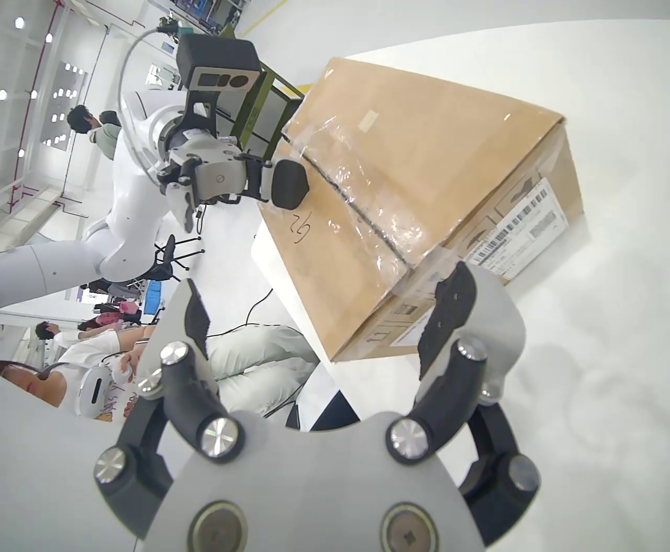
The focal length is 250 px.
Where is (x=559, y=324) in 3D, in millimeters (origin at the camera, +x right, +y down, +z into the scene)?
(228, 57, 225)

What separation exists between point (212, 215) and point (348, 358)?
341.8cm

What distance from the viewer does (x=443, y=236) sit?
0.533ft

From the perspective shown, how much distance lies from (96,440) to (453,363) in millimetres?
423

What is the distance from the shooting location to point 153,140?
0.915ft

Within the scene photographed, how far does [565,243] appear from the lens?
0.757 ft

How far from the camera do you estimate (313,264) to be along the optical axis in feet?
0.891

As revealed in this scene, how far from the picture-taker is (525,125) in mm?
138

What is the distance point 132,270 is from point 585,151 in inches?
28.14

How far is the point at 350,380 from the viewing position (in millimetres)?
416

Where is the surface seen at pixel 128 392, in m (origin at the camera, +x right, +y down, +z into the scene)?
(-0.688, 0.443, 0.827)

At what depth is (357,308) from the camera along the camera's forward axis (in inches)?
8.32

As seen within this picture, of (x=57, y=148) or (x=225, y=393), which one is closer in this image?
(x=225, y=393)

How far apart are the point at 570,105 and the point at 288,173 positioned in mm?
323

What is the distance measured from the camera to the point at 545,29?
27.3 centimetres

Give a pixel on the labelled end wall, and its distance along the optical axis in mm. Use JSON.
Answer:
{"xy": [518, 230], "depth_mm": 188}

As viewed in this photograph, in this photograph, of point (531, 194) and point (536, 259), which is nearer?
point (531, 194)

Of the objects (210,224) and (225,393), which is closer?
(225,393)
